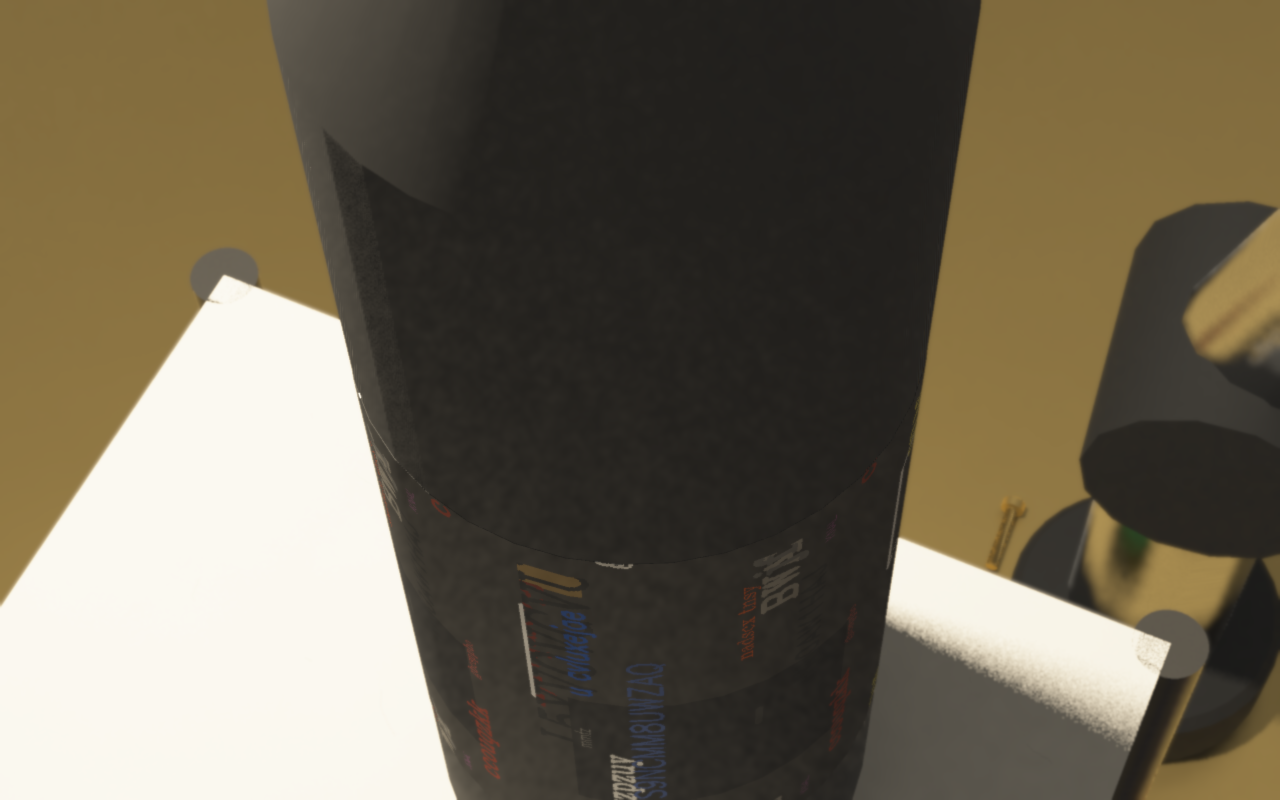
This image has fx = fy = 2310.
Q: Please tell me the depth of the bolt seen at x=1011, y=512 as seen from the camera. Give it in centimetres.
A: 95.7
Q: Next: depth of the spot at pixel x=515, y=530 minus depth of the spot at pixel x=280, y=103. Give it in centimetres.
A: -76.3
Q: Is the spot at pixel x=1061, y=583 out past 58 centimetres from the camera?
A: Yes.
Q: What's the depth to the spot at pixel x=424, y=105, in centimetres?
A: 25.8
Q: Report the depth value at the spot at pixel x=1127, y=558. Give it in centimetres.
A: 82.6
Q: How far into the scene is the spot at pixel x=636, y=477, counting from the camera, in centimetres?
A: 30.5
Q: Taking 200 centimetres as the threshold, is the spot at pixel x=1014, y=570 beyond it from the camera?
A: No.
